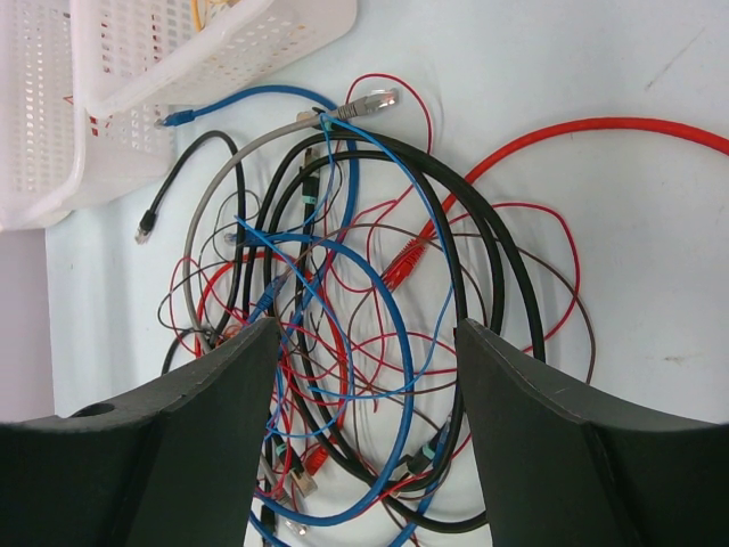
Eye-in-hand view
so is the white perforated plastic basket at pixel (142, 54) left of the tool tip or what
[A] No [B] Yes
[B]

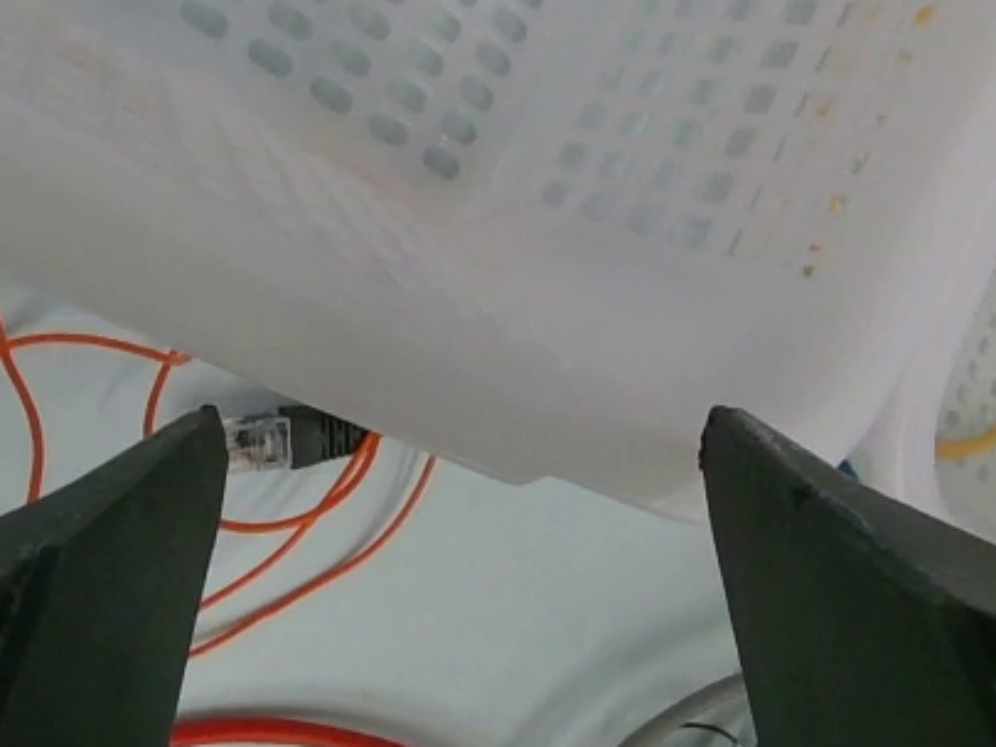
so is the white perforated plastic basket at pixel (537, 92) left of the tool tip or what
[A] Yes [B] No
[B]

